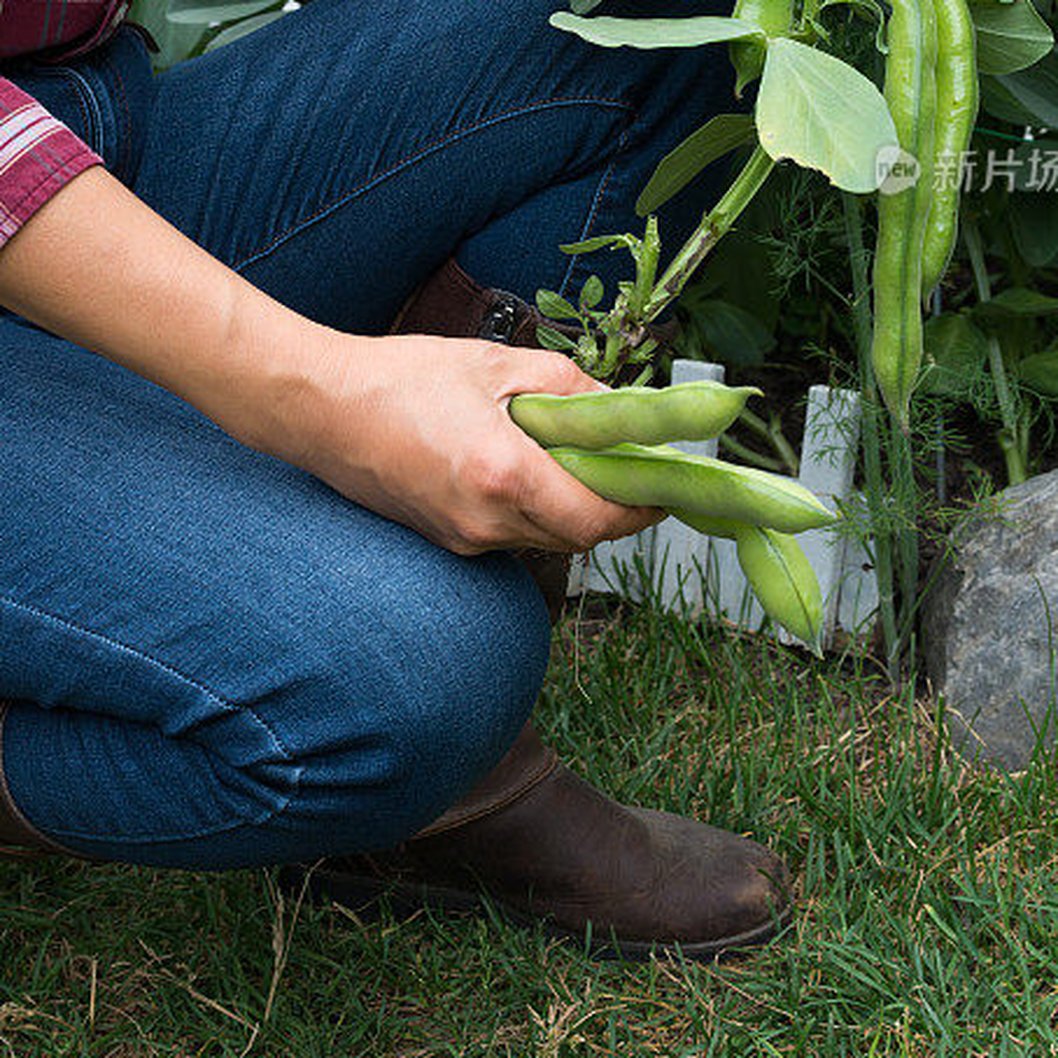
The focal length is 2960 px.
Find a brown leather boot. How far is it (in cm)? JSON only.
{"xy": [555, 807], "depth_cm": 125.5}
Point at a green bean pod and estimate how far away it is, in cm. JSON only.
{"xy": [907, 199], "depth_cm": 109.4}
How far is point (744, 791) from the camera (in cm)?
133.4
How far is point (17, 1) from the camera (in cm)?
122.2
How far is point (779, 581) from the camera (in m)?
1.09
